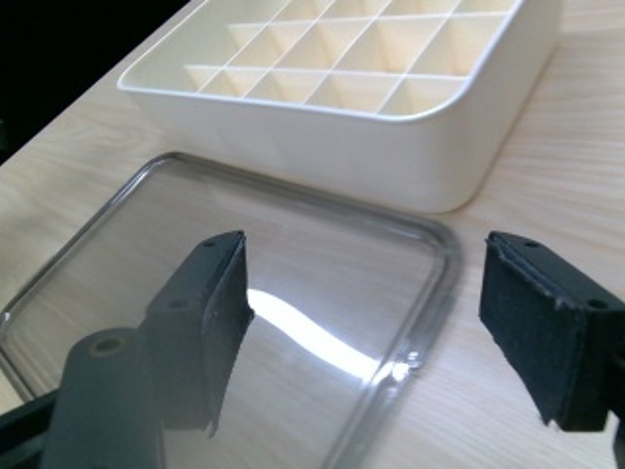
depth gap pixel column 73, row 124 vs pixel column 374, row 137 (mm): 343
farther object (pixel column 319, row 382 | pixel column 108, row 344): pixel column 319, row 382
pixel column 83, row 370 z distance from camera (mm): 63
proximity winner pixel column 272, row 327 vs pixel column 319, row 208: pixel column 272, row 327
